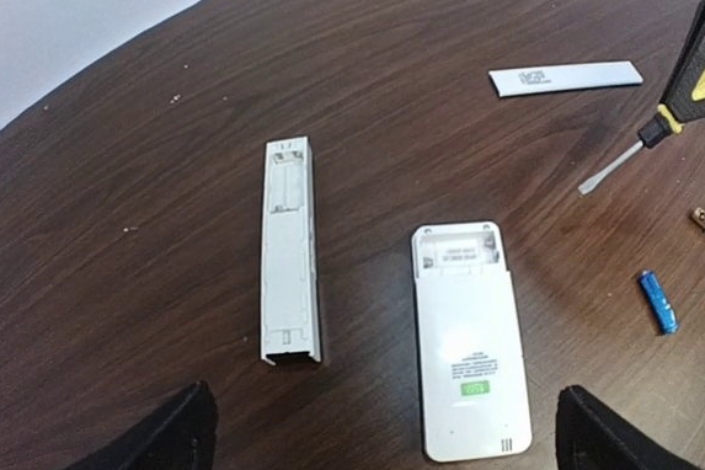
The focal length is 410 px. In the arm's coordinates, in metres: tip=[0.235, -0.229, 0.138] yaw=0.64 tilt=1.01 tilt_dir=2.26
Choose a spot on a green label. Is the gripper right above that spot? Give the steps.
Green label: at (470, 389)
Where the gripper would land: (401, 429)
Offset right in the picture ≈ 0.036 m
Offset up in the picture ≈ 0.020 m
Picture right, in the arm's axes = (cos(yaw), sin(yaw)) = (cos(0.64), sin(0.64)) = (0.802, 0.597)
Picture up, in the arm's axes = (-sin(yaw), cos(yaw)) = (-0.597, 0.802)
Move = offset right · picture right + offset up · picture up = 0.036 · (0.802, 0.597) + 0.020 · (-0.597, 0.802) = (0.017, 0.038) m
New position = tip + move = (0.235, -0.229) + (0.017, 0.038) = (0.252, -0.191) m
Length of the move = √(0.017² + 0.038²) = 0.042 m
Lined up (within 0.02 m)? 0.042 ≥ 0.02, so no
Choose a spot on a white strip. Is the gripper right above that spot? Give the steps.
White strip: at (546, 79)
Where the gripper would land: (401, 429)
Offset right in the picture ≈ 0.129 m
Offset up in the picture ≈ 0.260 m
Picture right, in the arm's axes = (cos(yaw), sin(yaw)) = (cos(0.64), sin(0.64)) = (0.802, 0.597)
Picture up, in the arm's axes = (-sin(yaw), cos(yaw)) = (-0.597, 0.802)
Move = offset right · picture right + offset up · picture up = 0.129 · (0.802, 0.597) + 0.260 · (-0.597, 0.802) = (-0.052, 0.286) m
New position = tip + move = (0.235, -0.229) + (-0.052, 0.286) = (0.183, 0.057) m
Length of the move = √((-0.052)² + 0.286²) = 0.291 m
Lined up (within 0.02 m)? 0.291 ≥ 0.02, so no
